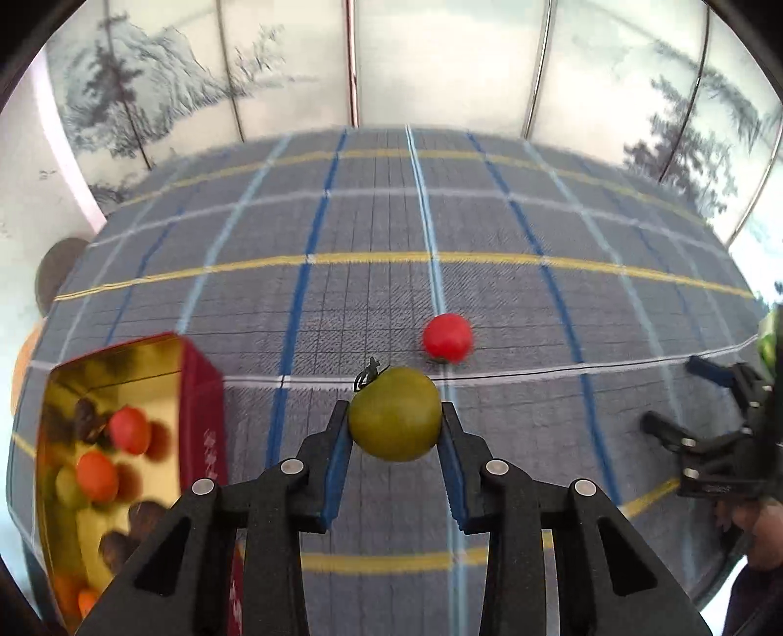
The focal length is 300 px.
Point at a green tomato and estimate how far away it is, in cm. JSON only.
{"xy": [395, 422], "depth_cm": 9.8}
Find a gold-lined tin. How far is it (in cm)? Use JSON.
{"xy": [161, 357], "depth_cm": 15.8}
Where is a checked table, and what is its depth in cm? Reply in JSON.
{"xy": [489, 284], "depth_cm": 23.0}
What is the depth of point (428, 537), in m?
0.134
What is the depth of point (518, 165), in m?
0.363
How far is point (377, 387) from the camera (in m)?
0.107
